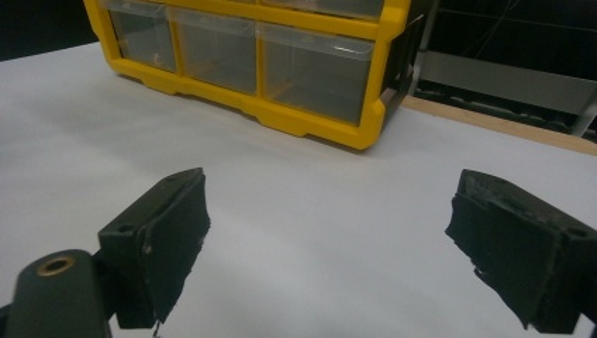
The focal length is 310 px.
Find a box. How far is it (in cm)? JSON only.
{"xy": [316, 62], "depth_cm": 28.7}
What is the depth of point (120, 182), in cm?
25.5
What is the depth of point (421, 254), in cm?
21.0
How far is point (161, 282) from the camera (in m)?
0.070
